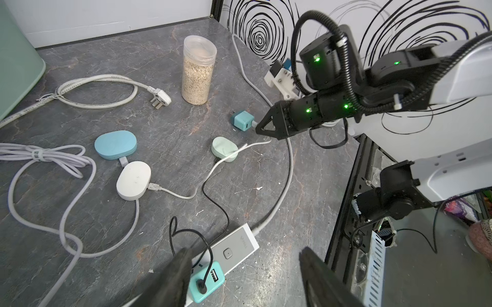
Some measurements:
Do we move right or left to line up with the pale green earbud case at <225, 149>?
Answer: Left.
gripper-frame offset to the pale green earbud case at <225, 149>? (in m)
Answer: 0.041 m left, 0.067 m down, 0.268 m forward.
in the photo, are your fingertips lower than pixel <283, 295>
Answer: No.
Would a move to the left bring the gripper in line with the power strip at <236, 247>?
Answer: Yes.
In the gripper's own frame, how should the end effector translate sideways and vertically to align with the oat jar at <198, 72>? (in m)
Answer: 0.096 m left, 0.070 m up.
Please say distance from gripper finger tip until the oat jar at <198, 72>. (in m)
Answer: 0.351 m.
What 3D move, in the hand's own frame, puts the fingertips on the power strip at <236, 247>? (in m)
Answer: 0.013 m left, 0.159 m down, 0.120 m forward.
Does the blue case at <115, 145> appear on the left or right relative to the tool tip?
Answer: Left.
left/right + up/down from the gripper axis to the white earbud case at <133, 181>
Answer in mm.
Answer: 176 mm left, 70 mm down.
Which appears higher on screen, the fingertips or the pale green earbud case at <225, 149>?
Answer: The pale green earbud case at <225, 149>.
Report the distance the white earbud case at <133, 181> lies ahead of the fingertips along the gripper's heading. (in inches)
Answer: 6.4 in.
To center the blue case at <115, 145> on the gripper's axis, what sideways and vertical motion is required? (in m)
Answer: 0.218 m left, 0.030 m down.
